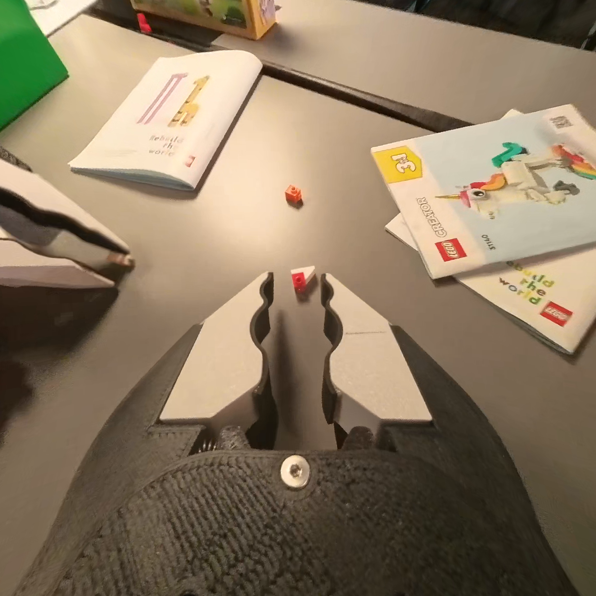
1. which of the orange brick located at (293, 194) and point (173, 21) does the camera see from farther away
My answer is point (173, 21).
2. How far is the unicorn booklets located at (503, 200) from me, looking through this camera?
17.8 centimeters from the camera.
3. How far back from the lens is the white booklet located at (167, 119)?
Roughly 22.2 centimeters from the viewpoint.
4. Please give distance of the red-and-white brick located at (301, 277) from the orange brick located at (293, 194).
My estimate is 7.0 centimeters.
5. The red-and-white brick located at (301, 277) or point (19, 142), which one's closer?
The red-and-white brick located at (301, 277), by the look of it.
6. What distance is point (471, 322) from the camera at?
I'd estimate 15.2 centimeters.
